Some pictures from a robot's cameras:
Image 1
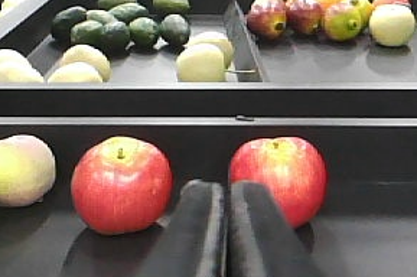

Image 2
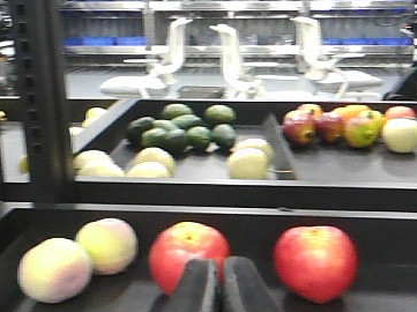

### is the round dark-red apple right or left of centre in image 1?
Left.

